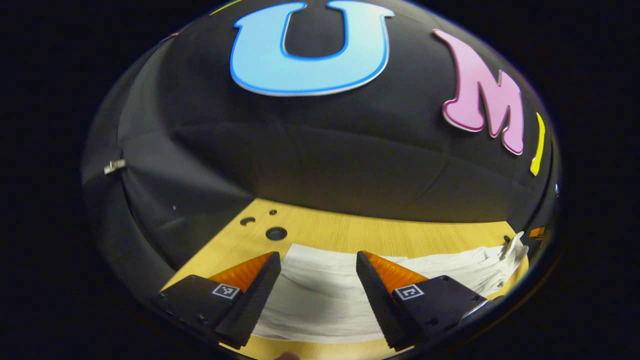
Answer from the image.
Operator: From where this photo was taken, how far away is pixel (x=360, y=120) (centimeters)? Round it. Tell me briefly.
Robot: From the viewpoint of this photo, pixel (x=360, y=120) is 25 centimeters away.
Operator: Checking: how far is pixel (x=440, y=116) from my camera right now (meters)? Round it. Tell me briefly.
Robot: Pixel (x=440, y=116) lies at roughly 0.20 meters from the camera.
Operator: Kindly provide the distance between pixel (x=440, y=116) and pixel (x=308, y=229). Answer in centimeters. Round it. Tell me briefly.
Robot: Pixel (x=308, y=229) lies at a distance from pixel (x=440, y=116) of about 41 centimeters.
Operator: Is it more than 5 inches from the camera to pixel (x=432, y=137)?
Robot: Yep
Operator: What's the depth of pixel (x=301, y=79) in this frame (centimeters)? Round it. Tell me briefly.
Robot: From the viewpoint of this photo, pixel (x=301, y=79) is 21 centimeters away.
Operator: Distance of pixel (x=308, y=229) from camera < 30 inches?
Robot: Yep
